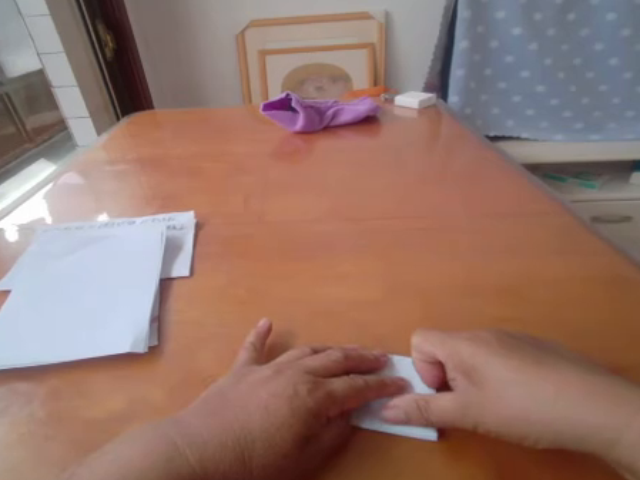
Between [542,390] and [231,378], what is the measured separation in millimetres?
191

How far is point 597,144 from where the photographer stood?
5.017 feet

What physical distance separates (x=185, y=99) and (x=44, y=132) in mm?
2379

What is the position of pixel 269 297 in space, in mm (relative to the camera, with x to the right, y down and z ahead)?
(-53, 72, 461)

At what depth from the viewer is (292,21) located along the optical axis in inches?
52.52

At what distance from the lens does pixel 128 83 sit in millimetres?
1242

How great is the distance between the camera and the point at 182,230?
1.880ft

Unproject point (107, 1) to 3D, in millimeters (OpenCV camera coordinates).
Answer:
(-575, -857, 1063)

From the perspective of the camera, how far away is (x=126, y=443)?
26.7cm

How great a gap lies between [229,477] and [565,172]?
1.64 meters

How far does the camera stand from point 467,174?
0.72m

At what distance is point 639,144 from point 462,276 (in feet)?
4.59

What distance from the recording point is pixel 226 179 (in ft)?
2.42

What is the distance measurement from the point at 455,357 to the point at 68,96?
1517 mm

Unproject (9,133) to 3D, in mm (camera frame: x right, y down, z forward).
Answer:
(-2326, -1053, 3012)

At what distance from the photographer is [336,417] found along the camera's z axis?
0.32 metres

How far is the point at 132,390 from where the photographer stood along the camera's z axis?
37.0 cm
